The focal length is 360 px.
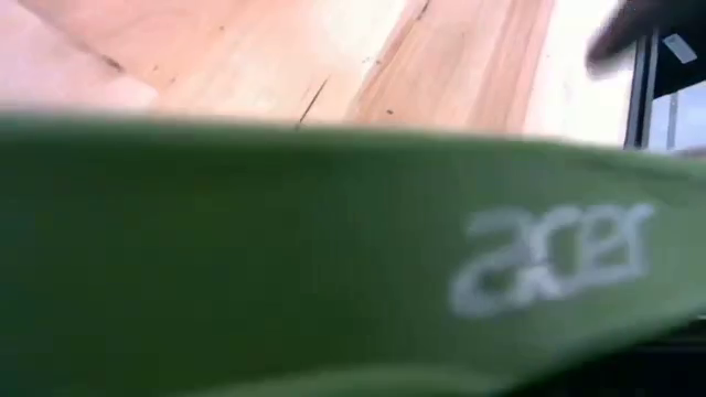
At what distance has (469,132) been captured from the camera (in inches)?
5.67

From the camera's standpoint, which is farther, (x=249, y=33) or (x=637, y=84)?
(x=637, y=84)

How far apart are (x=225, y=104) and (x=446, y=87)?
86 mm

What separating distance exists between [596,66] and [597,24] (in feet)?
0.10

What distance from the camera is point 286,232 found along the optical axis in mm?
95

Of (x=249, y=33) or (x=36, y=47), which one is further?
(x=249, y=33)

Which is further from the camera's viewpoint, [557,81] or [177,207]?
[557,81]

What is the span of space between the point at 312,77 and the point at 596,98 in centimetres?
16.6

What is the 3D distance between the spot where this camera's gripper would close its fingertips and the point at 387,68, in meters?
0.07

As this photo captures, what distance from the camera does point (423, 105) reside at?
13.6 cm

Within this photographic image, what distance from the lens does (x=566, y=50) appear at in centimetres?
19.0

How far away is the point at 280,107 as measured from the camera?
0.11 meters

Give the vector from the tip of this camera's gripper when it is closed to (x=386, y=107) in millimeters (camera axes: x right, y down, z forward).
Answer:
(1, -53, 18)

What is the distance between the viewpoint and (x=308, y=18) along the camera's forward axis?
0.397 ft

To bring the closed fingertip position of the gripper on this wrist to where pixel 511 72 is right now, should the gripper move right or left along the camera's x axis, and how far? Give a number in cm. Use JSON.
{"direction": "right", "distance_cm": 6.2}

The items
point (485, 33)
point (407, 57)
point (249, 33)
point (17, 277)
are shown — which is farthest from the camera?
point (485, 33)

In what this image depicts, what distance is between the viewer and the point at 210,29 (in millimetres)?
105

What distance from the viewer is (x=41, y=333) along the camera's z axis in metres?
0.07

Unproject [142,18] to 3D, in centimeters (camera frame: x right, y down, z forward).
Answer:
(-5.9, -5.1, 9.7)

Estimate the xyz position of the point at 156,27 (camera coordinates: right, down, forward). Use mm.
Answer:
(-56, -49, 98)

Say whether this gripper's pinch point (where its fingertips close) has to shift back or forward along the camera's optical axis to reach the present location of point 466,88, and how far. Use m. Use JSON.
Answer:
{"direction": "forward", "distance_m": 0.039}

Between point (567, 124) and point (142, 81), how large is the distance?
0.18 meters

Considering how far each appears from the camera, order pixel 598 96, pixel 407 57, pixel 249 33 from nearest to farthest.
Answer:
pixel 249 33, pixel 407 57, pixel 598 96

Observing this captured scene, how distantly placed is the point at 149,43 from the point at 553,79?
0.18 metres

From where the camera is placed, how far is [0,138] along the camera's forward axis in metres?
0.08

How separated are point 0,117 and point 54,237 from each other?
3.1 centimetres

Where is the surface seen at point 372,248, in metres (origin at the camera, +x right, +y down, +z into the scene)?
(0.005, 0.013, 0.102)
